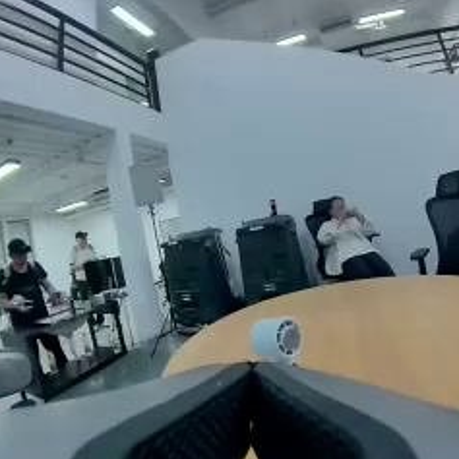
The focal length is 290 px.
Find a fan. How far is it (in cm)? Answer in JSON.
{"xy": [275, 339], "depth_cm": 32.6}
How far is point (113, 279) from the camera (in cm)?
317.6
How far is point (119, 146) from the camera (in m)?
2.550
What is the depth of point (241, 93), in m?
2.819
